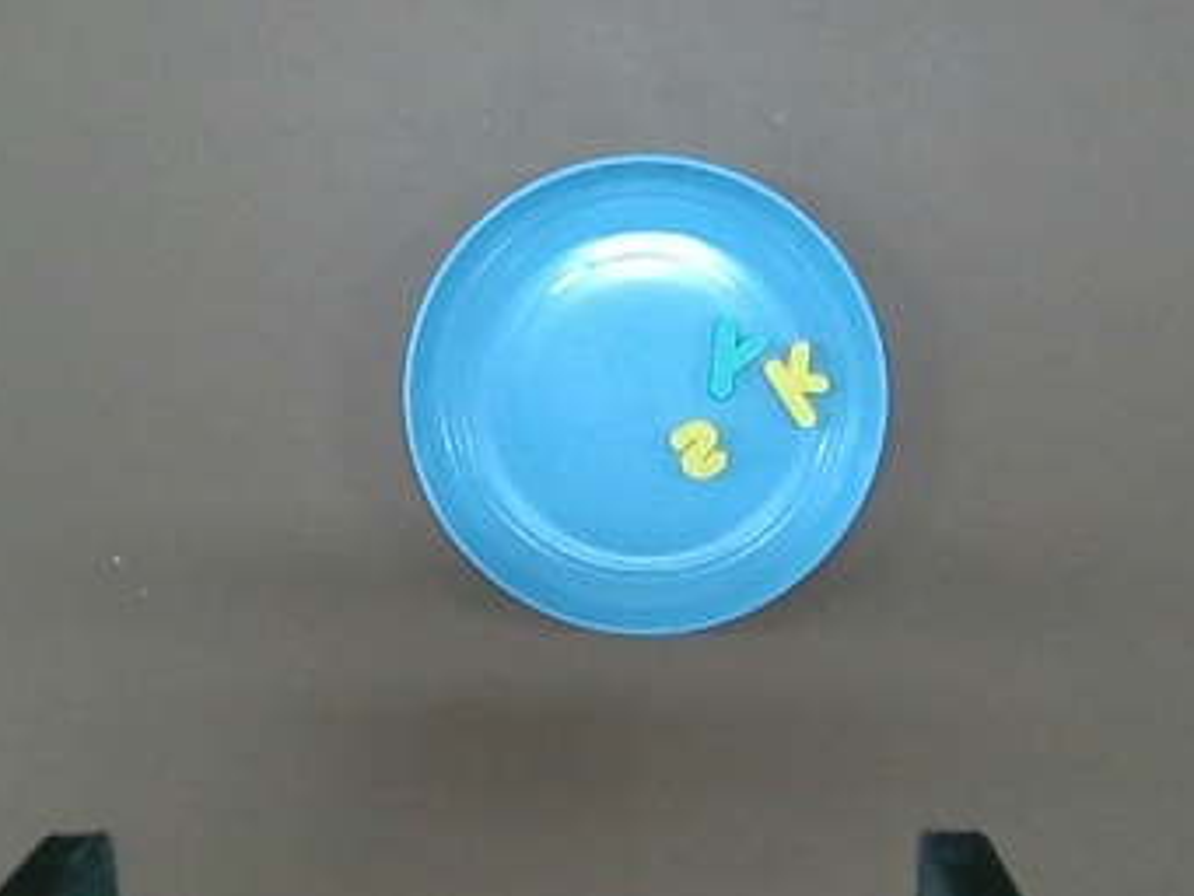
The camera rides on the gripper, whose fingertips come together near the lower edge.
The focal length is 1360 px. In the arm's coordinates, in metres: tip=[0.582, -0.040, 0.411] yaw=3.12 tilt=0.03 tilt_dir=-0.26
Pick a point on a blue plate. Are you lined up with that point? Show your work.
Blue plate: at (646, 393)
Going straight down, the gripper lands at: (614, 415)
Error right in the image ≈ 0.014 m
Error up in the image ≈ 0.008 m
Image right, in the arm's axes = (cos(yaw), sin(yaw)) = (cos(3.12), sin(3.12)) = (-1.000, 0.022)
Image up, in the arm's axes = (-sin(yaw), cos(yaw)) = (-0.022, -1.000)
Move = error right × image right + error up × image up = 0.014 × (-1.000, 0.022) + 0.008 × (-0.022, -1.000) = (-0.014, -0.008) m
New position = tip + move = (0.582, -0.040) + (-0.014, -0.008) = (0.568, -0.048) m
Length of the move = √((-0.014)² + (-0.008)²) = 0.016 m
Lined up (within 0.02 m)? 0.016 < 0.02, so yes
